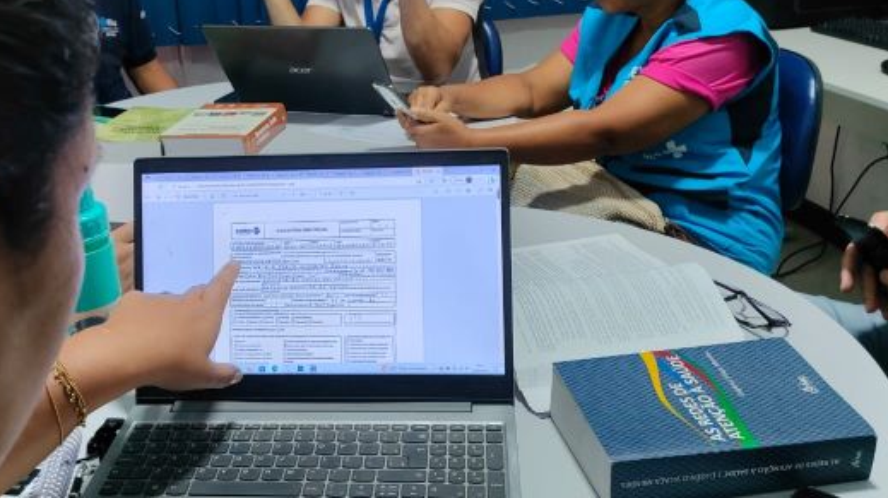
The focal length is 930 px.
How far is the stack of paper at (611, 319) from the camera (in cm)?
110.6
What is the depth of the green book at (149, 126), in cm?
170.1
